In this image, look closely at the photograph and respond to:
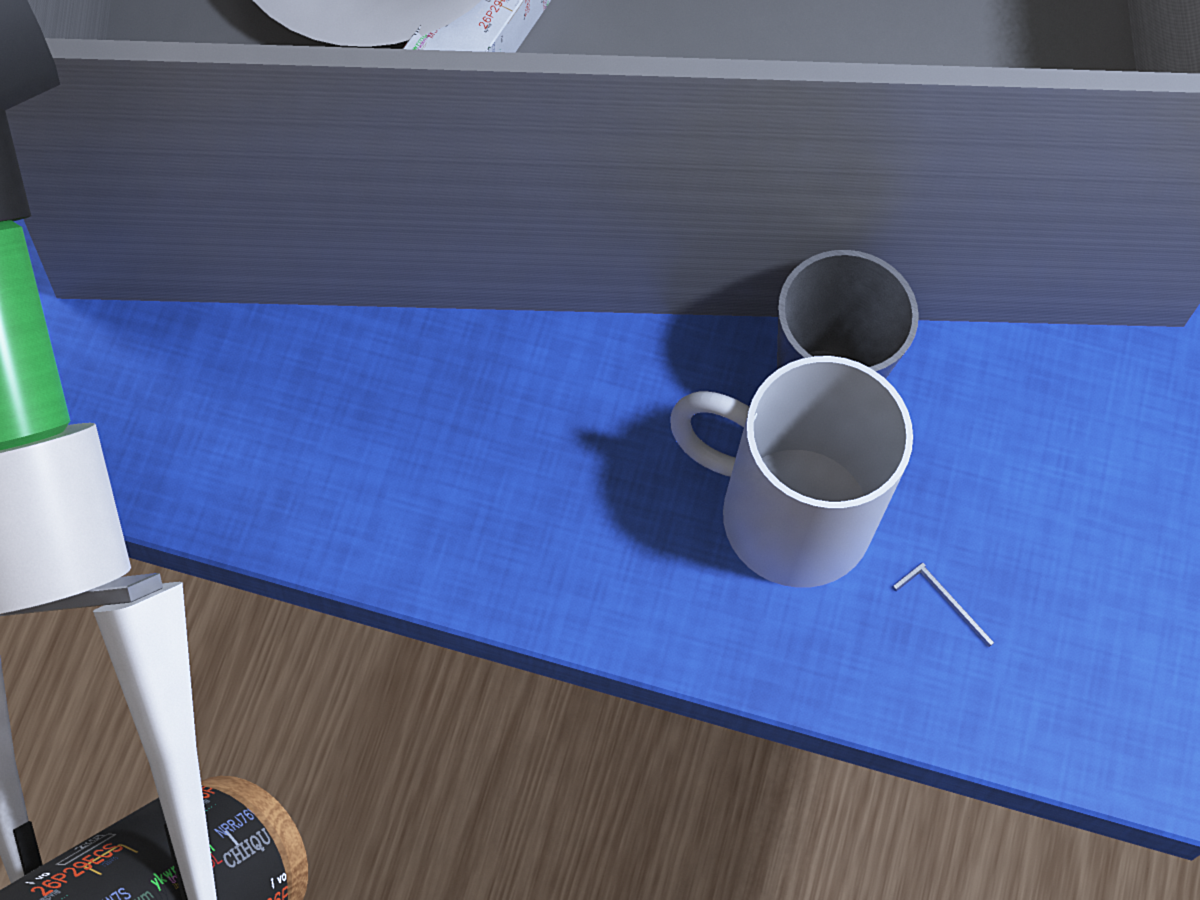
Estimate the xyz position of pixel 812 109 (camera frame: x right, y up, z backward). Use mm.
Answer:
(94, 151, -896)

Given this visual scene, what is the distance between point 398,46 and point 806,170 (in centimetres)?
29.8

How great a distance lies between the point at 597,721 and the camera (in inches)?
66.84

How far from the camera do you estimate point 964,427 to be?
1.056 metres

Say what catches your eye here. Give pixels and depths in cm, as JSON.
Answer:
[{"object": "hex key", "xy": [946, 596], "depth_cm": 101.4}, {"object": "cup", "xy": [846, 311], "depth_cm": 103.2}]

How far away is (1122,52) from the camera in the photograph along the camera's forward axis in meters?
1.153

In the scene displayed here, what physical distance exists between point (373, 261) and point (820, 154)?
23.9 cm

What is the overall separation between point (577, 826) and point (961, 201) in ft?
2.748

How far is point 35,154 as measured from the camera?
3.057 ft

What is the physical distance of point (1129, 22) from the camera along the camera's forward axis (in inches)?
45.74

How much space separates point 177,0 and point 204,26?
24mm

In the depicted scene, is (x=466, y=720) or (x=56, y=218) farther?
(x=466, y=720)

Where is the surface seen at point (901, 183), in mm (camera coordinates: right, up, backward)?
(142, 126, -953)

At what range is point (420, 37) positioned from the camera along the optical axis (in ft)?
3.561

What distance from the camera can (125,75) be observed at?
2.865ft

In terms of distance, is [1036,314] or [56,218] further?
[1036,314]

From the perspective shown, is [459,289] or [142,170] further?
[459,289]

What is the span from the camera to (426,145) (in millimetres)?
924
